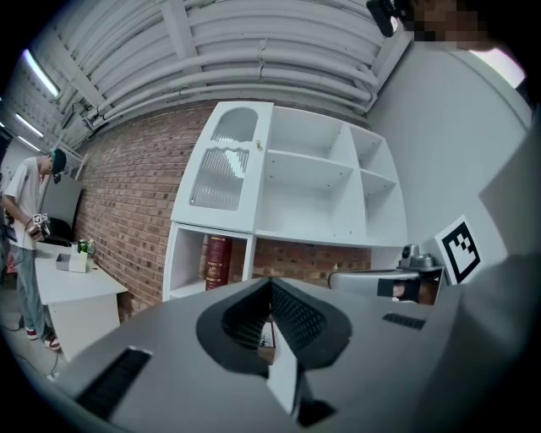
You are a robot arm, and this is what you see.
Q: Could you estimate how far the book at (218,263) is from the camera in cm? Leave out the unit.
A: 35.8
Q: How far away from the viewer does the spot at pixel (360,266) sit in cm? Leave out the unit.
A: 69.2
